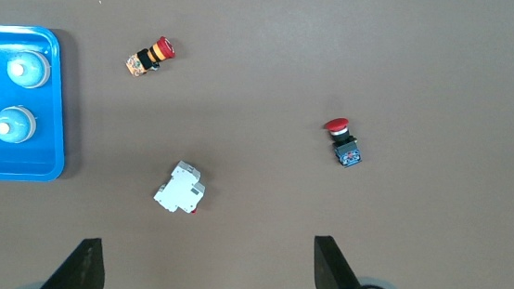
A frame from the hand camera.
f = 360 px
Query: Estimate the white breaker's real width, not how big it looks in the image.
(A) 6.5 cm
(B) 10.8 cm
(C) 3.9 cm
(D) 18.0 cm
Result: (A)
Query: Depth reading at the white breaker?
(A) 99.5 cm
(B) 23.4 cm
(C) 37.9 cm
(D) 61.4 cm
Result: (D)
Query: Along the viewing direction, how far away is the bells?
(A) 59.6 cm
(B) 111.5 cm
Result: (A)
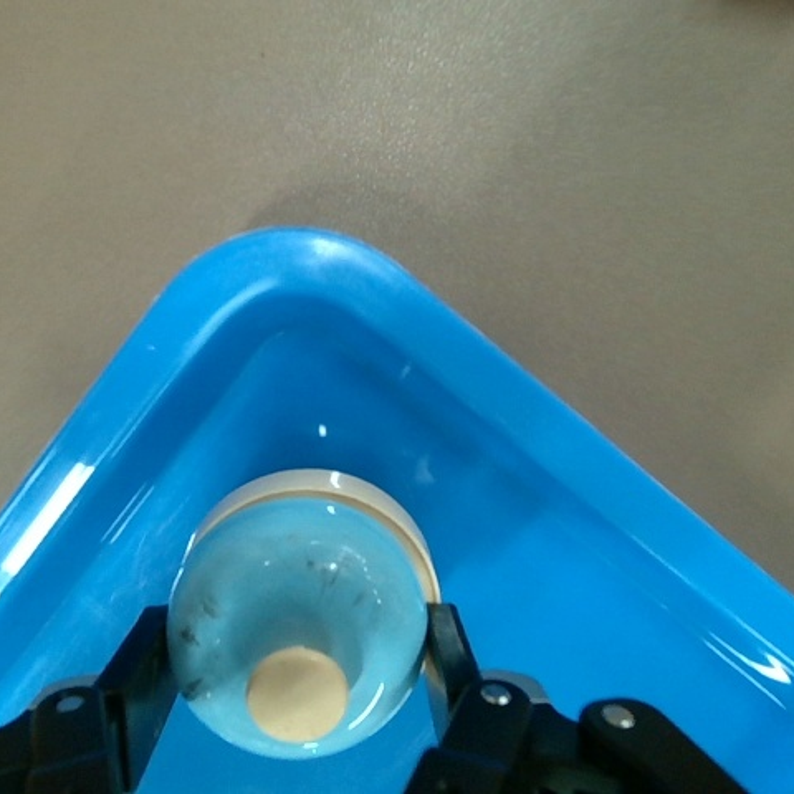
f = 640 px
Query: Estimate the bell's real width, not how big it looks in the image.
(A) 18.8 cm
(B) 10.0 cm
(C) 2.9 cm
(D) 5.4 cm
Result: (D)
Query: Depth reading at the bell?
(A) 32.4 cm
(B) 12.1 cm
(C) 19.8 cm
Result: (B)
